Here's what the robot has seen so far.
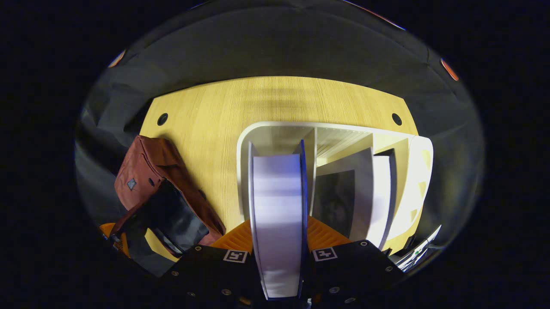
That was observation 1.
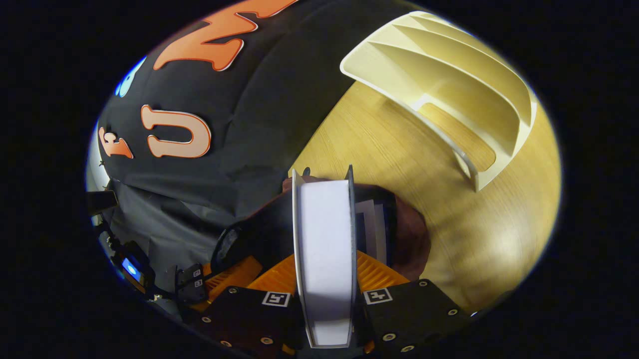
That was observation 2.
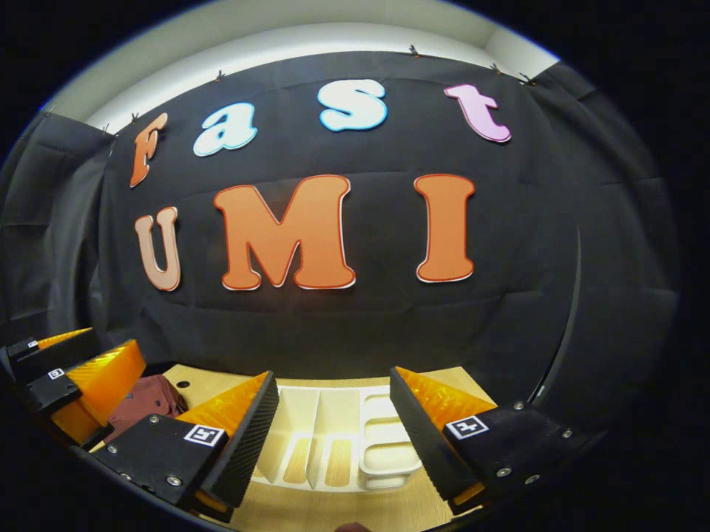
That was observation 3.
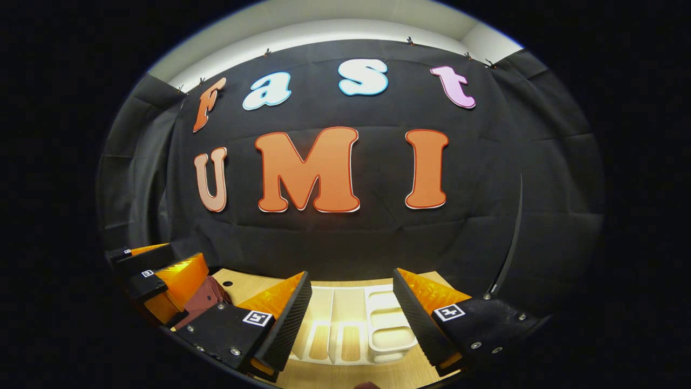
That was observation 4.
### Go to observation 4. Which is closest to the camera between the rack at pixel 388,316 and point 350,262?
rack at pixel 388,316

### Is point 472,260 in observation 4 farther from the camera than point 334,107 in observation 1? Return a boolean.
True

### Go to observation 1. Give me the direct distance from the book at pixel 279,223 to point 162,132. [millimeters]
485

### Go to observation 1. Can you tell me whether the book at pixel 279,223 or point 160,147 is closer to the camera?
book at pixel 279,223

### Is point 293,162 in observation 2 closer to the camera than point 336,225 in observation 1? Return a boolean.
False

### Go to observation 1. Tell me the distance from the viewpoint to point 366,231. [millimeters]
82

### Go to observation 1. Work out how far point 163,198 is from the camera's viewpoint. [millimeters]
250

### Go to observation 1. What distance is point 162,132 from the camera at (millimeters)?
341

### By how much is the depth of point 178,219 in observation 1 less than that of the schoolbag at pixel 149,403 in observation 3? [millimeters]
64

